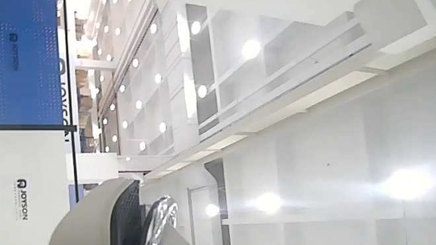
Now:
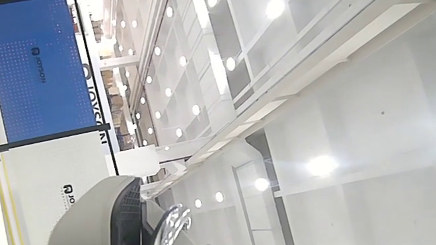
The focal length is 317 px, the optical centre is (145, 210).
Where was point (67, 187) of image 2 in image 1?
[21, 182]
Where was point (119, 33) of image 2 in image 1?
[101, 36]
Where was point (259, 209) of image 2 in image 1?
[206, 233]
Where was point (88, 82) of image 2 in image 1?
[62, 77]
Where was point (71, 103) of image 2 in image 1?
[41, 96]
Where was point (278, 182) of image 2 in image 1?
[227, 211]
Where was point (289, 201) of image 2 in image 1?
[234, 230]
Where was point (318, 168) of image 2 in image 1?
[265, 204]
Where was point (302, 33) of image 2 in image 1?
[271, 78]
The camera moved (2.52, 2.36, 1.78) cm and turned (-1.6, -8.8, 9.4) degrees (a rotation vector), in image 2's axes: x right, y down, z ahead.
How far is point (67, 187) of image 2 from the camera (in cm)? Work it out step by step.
In image 1: (21, 182)
Lens distortion: small
Corrected for the turn = (21, 182) rotated by (1.6, 8.8, -9.4) degrees = (71, 190)
Parallax in x = 71 - 67 = 4 px, too small to triangulate
Depth ≈ 316.4 cm
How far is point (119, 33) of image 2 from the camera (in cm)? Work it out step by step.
In image 1: (101, 36)
Lens distortion: small
Corrected for the turn = (101, 36) rotated by (1.6, 8.8, -9.4) degrees = (121, 33)
Parallax in x = 121 - 119 = 2 px, too small to triangulate
Depth ≈ 596.3 cm
